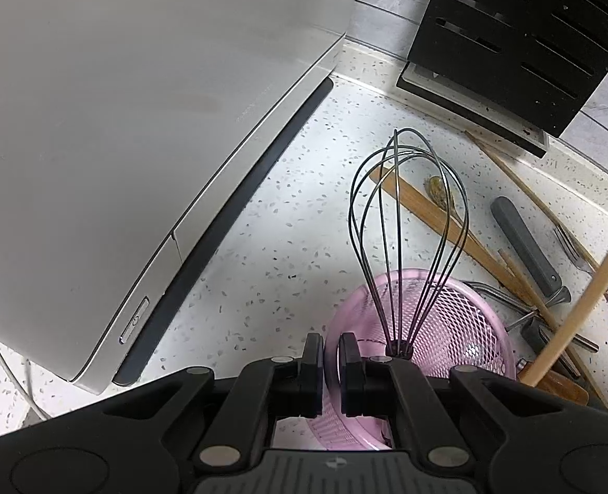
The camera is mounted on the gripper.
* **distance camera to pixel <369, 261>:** 29.0 cm
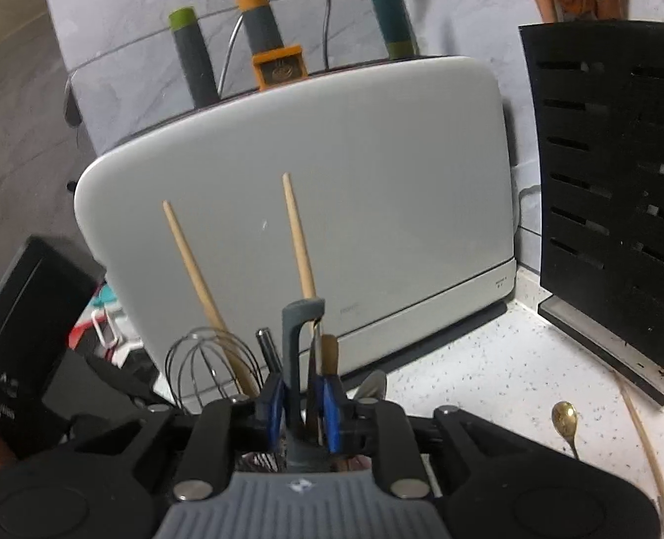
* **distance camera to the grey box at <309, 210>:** 27.4 cm
